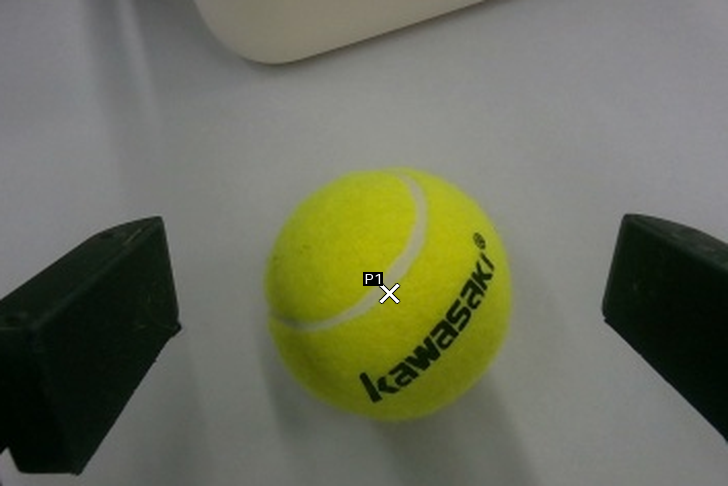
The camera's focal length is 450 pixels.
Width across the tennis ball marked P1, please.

roughly 0.060 m

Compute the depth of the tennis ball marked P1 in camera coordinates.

roughly 0.094 m

